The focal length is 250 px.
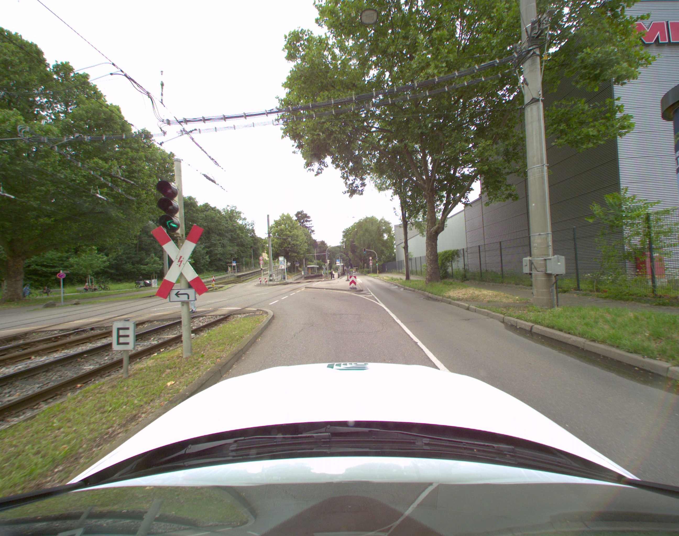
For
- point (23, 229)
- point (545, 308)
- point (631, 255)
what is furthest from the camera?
point (23, 229)

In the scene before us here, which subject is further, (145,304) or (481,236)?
(481,236)

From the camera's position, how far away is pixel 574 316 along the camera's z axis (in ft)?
19.9

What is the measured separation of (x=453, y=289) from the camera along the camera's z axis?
44.3 ft

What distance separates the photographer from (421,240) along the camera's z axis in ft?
142

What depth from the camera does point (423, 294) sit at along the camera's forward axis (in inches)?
605

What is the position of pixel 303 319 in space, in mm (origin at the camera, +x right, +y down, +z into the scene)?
(-1291, 1647, 8026)

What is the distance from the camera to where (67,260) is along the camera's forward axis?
40516 mm

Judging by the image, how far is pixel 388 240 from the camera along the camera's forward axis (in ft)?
258

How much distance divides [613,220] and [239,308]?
14.2 m

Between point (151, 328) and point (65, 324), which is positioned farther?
point (65, 324)

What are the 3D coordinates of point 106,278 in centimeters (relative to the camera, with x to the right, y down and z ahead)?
(-4328, 215, 4624)

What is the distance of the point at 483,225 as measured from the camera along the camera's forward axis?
22359 mm

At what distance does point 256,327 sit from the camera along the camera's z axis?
6.55 metres

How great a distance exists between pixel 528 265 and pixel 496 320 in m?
2.20

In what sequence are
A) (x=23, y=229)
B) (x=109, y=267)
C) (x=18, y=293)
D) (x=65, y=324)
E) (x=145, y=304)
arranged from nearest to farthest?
(x=65, y=324), (x=145, y=304), (x=23, y=229), (x=18, y=293), (x=109, y=267)

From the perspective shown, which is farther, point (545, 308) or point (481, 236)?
point (481, 236)

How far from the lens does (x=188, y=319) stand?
949cm

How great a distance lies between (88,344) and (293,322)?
5.69 meters

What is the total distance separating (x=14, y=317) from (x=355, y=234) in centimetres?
6436

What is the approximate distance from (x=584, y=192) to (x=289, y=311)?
1537 centimetres

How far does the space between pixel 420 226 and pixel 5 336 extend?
2743 centimetres

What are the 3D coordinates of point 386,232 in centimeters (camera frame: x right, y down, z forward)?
(1146, -919, 6946)
